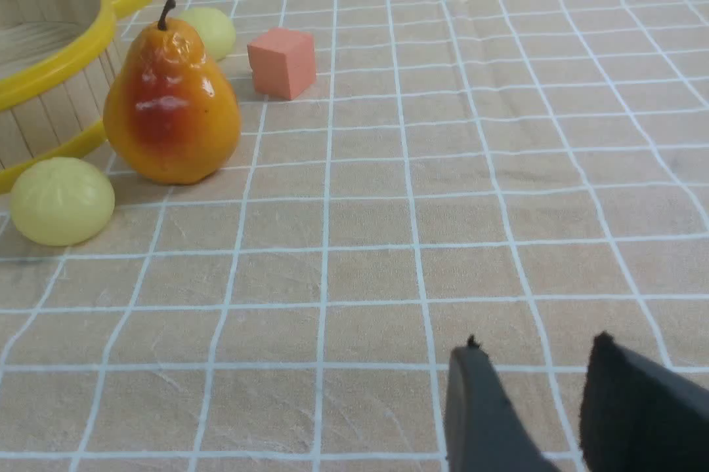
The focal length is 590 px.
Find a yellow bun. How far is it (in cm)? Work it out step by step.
Location: (62, 200)
Opposite edges: (62, 157), (62, 246)
Span in pixels = 246 - 157 = 89 px
True span: about 4.9 cm
Distance from the camera = focal length * true span / span in pixels = 590 * 4.9 / 89 = 32.5 cm
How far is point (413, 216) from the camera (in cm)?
32.6
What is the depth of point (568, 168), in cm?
34.4
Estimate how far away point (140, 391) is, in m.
0.259
